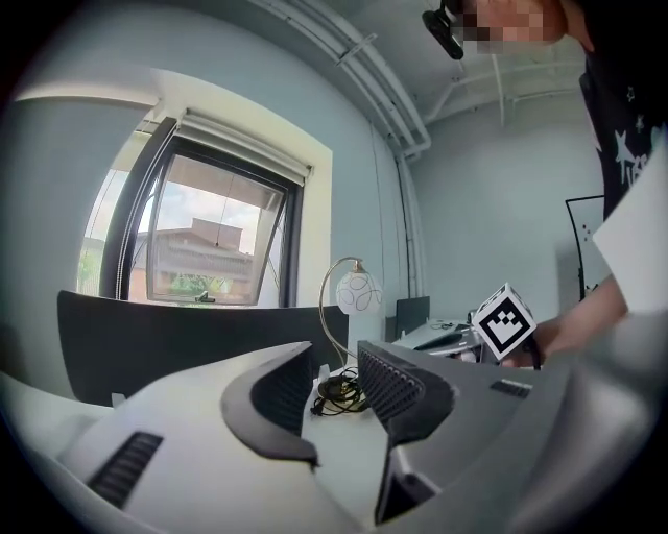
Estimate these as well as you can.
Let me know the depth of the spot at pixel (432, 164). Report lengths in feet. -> 5 ft.
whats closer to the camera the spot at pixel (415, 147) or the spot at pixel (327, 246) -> The spot at pixel (327, 246).
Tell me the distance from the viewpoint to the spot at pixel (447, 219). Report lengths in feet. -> 5 ft.
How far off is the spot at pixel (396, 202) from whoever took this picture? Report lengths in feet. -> 4 ft.
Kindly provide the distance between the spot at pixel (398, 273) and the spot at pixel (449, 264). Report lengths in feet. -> 2 ft.
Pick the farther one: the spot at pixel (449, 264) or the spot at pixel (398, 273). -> The spot at pixel (449, 264).
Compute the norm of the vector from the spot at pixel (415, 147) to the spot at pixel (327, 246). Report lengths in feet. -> 6 ft.
